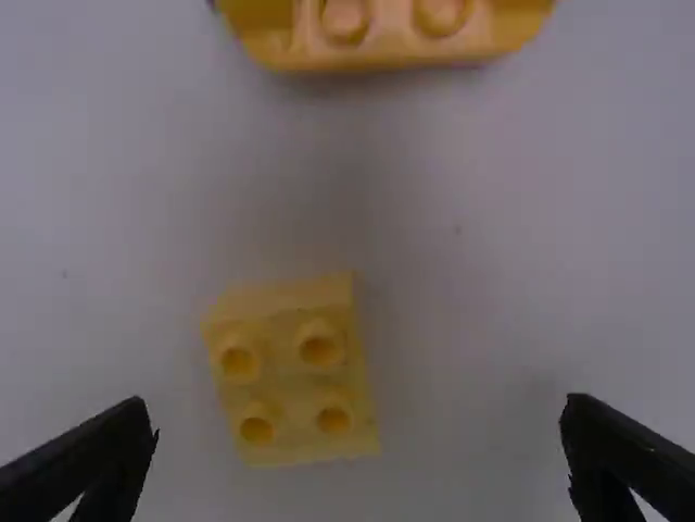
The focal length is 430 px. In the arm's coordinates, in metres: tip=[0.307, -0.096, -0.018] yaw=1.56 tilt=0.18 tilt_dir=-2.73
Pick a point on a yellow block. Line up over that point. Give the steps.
Yellow block: pixel (295, 375)
Spot straight below the gripper: (358, 419)
Error right in the image ≈ -0.012 m
Error up in the image ≈ 0.013 m
Image right, in the arm's axes = (cos(yaw), sin(yaw)) = (cos(1.56), sin(1.56)) = (0.011, 1.000)
Image up, in the arm's axes = (-sin(yaw), cos(yaw)) = (-1.000, 0.011)
Move = error right × image right + error up × image up = -0.012 × (0.011, 1.000) + 0.013 × (-1.000, 0.011) = (-0.013, -0.012) m
New position = tip + move = (0.307, -0.096) + (-0.013, -0.012) = (0.294, -0.108) m
Distance to move = √((-0.013)² + (-0.012)²) = 0.018 m
Lined up before moving (within 0.02 m)? 0.018 < 0.02, so yes
